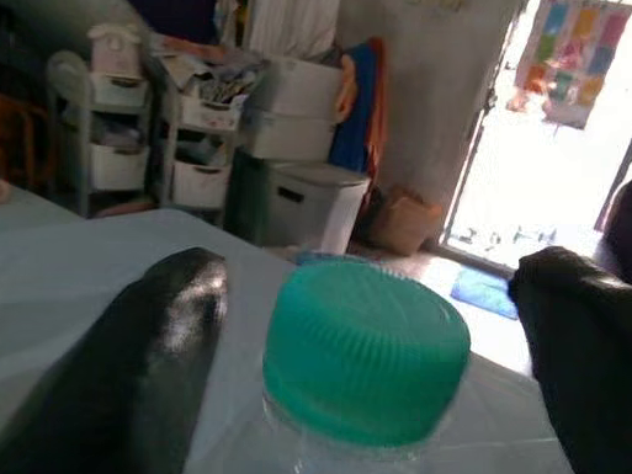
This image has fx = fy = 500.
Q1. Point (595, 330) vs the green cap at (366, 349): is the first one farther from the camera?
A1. no

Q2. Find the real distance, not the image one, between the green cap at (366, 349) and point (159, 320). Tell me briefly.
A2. Straight-line distance, the green cap at (366, 349) to point (159, 320): 39 mm.

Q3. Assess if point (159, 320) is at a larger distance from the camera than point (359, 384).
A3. no

